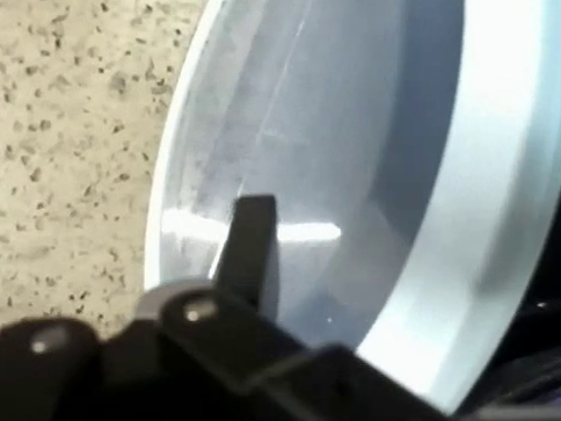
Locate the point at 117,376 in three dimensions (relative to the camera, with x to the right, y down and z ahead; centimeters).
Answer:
(-2.1, 2.1, 11.5)

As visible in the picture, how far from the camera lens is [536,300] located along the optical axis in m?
0.305

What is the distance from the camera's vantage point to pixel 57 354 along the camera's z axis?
109 mm

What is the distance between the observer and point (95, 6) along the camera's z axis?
0.299 meters

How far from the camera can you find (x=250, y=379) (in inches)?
3.90

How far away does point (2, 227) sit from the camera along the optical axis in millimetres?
320

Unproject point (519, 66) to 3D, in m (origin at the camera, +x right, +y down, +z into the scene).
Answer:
(0.043, -0.026, 0.149)

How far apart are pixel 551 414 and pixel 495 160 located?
0.061 meters

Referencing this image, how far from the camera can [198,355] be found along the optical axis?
4.31 inches

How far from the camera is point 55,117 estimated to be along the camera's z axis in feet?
1.016

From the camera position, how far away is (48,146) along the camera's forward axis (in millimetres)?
312

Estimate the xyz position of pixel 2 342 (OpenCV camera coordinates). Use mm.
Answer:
(-35, 17, 113)

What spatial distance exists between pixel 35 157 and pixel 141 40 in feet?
0.187

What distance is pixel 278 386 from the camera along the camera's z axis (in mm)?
95
